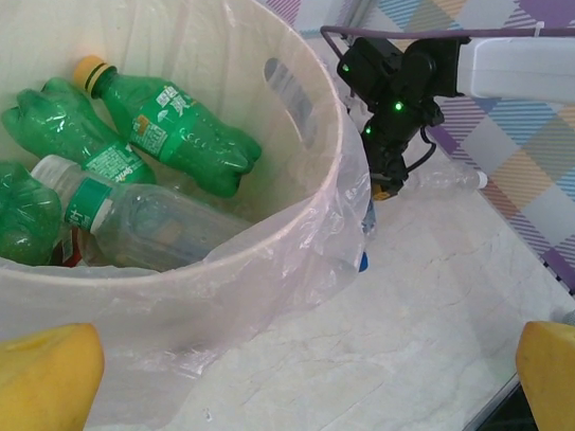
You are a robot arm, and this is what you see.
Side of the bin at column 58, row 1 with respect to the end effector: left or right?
I'm going with left.

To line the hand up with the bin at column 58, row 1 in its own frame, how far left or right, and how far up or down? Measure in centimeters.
It's 17.9 centimeters left and 6.4 centimeters up in the gripper's frame.

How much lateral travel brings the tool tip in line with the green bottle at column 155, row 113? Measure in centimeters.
11.7 centimeters left or so.

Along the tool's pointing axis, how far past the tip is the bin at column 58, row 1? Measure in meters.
0.261 meters from the fingertips.

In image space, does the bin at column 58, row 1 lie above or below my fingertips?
In the frame, the bin at column 58, row 1 is above the fingertips.

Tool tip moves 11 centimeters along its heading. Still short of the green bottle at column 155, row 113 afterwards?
yes

